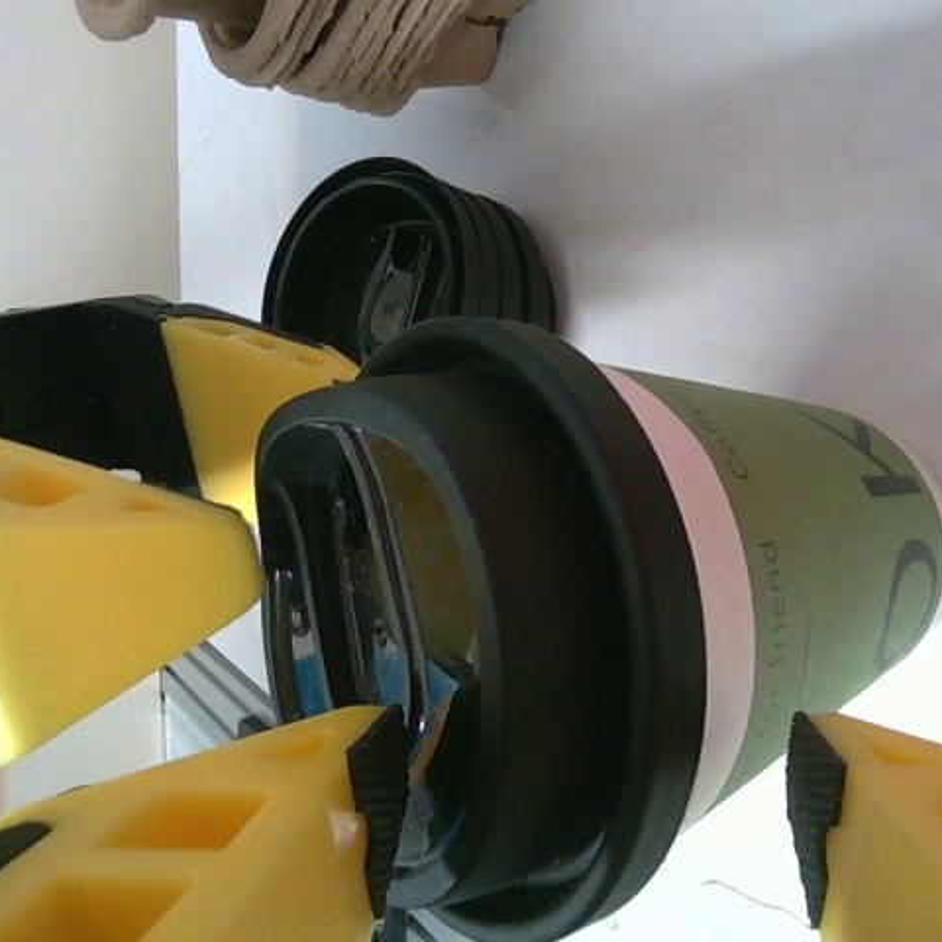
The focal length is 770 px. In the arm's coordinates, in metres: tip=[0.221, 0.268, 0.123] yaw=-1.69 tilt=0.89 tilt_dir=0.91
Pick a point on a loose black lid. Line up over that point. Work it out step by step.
Loose black lid: pixel (405, 246)
Where the gripper would land: (597, 746)
Error right in the picture ≈ -0.160 m
Error up in the picture ≈ 0.098 m
Picture right, in the arm's axes = (cos(yaw), sin(yaw)) = (cos(-1.69), sin(-1.69)) = (-0.119, -0.993)
Picture up, in the arm's axes = (-sin(yaw), cos(yaw)) = (0.993, -0.119)
Move = error right * picture right + error up * picture up = -0.160 * (-0.119, -0.993) + 0.098 * (0.993, -0.119) = (0.116, 0.147) m
Target = tip + move = (0.221, 0.268) + (0.116, 0.147) = (0.337, 0.415) m
Length of the move = sqrt(0.116^2 + 0.147^2) = 0.187 m
Already lined up (within 0.02 m)? 0.187 >= 0.02, so no
